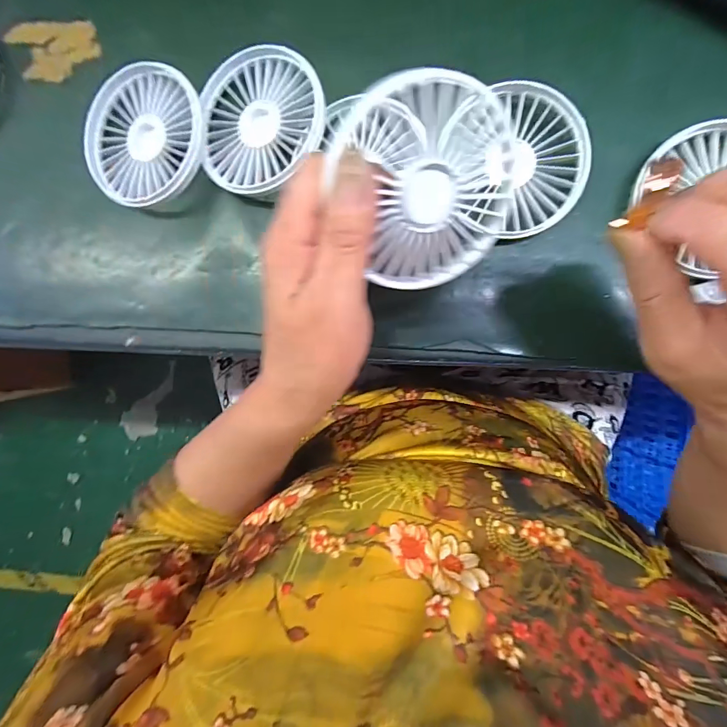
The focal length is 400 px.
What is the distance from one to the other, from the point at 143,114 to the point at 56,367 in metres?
0.91

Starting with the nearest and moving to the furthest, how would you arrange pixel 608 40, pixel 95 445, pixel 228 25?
pixel 608 40 → pixel 228 25 → pixel 95 445

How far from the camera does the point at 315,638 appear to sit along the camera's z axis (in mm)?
164

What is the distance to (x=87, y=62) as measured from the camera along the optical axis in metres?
0.28

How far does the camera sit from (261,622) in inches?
6.55

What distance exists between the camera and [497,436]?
0.31 meters

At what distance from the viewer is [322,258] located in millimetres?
162

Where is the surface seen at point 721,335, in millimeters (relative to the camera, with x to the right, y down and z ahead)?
(135, -10, 152)

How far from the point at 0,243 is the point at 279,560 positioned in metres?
0.30

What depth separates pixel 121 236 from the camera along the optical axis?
29.0cm

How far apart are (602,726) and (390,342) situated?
20.2cm

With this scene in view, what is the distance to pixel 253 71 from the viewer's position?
259mm

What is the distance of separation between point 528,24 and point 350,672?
361mm

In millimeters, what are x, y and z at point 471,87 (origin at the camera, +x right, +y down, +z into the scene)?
(42, -108, 157)

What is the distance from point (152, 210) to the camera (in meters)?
0.28

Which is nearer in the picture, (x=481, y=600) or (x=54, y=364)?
(x=481, y=600)

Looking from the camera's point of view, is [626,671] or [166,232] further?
[166,232]

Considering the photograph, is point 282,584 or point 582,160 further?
point 582,160

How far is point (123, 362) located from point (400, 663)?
41.05 inches

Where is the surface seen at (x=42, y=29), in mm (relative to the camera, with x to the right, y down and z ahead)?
(-229, -238, 286)

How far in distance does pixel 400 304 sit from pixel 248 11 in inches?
8.99

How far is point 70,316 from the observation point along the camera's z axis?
288 millimetres

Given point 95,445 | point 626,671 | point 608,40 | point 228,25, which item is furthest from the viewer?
point 95,445
